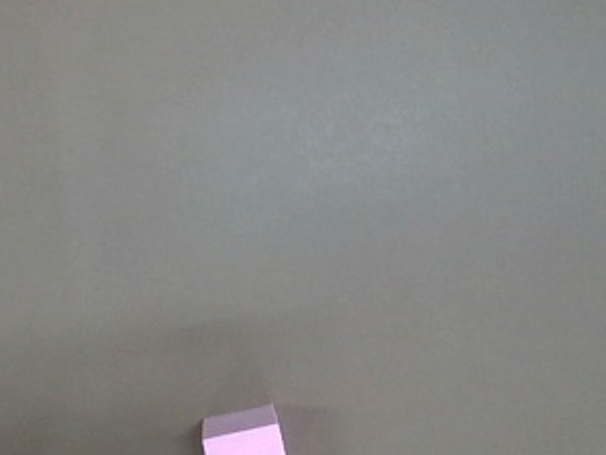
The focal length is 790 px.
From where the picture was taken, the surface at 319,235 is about 26.4 in away.
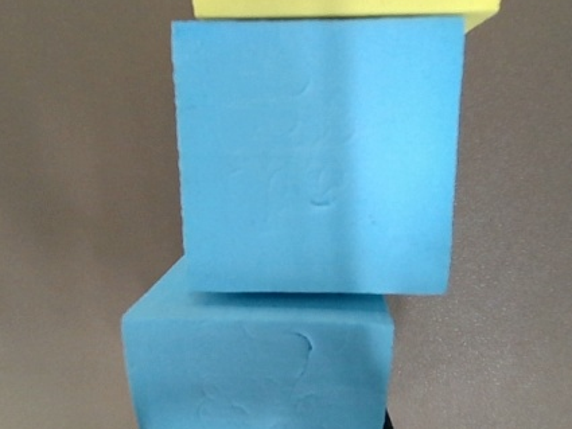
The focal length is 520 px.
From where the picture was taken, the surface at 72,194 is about 7.3 in away.
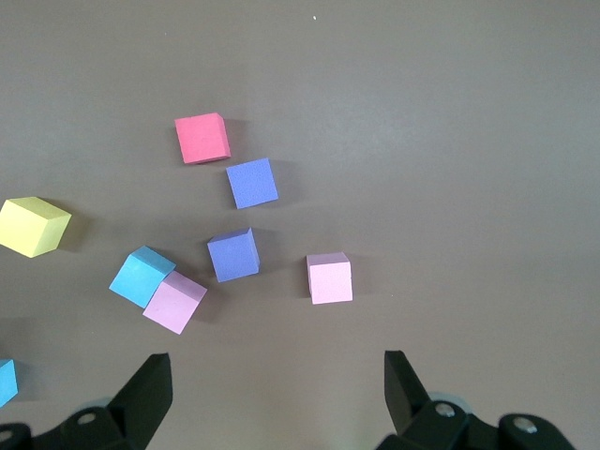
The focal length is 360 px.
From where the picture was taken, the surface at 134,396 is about 4.5 in away.
